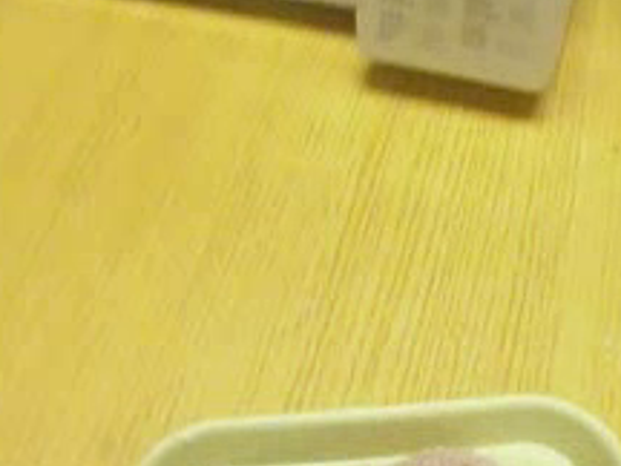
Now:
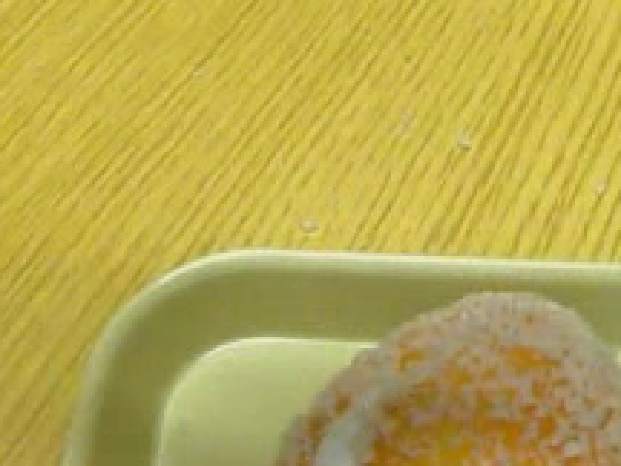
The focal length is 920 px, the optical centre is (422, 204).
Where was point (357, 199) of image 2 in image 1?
[246, 358]
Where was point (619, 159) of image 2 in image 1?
[416, 301]
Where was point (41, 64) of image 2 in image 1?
out of view
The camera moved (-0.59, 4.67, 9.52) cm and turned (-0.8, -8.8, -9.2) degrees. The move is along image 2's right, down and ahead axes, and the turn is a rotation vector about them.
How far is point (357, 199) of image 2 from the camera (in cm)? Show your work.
Same point in image 1: (246, 358)
Lens distortion: too large to triangulate
Estimated depth ≈ 19.7 cm
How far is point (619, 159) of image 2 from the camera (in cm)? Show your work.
Same point in image 1: (416, 301)
Lens distortion: too large to triangulate
Estimated depth ≈ 20.6 cm
